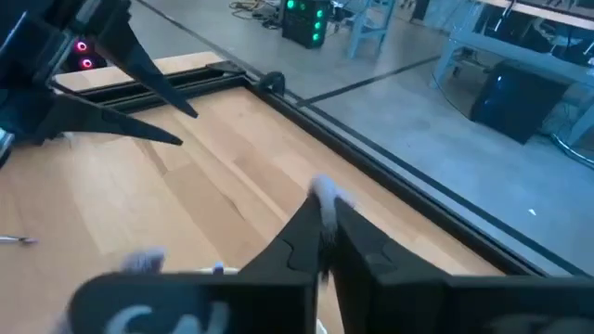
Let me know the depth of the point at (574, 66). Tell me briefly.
The z-distance from the camera to the point at (574, 66) is 85.8 in.
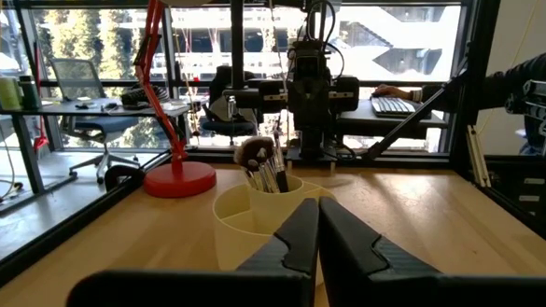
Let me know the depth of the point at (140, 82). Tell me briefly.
The z-distance from the camera to the point at (140, 82) is 27.4 in.
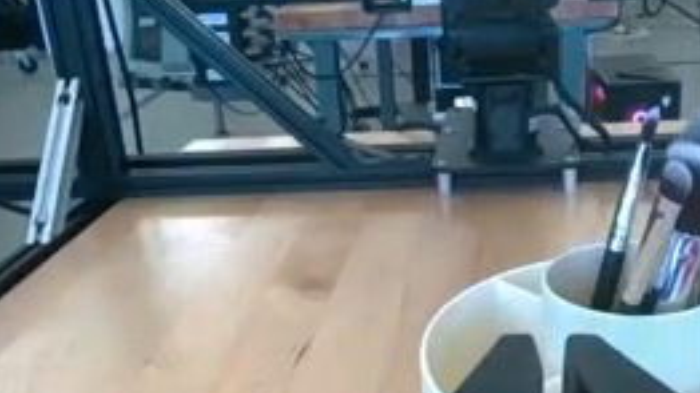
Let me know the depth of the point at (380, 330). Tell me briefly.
The z-distance from the camera to the point at (380, 330) is 21.4 in.
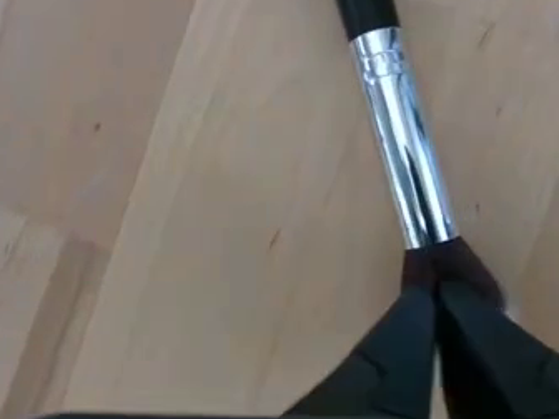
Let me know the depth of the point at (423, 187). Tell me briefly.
The z-distance from the camera to the point at (423, 187) is 4.2 in.
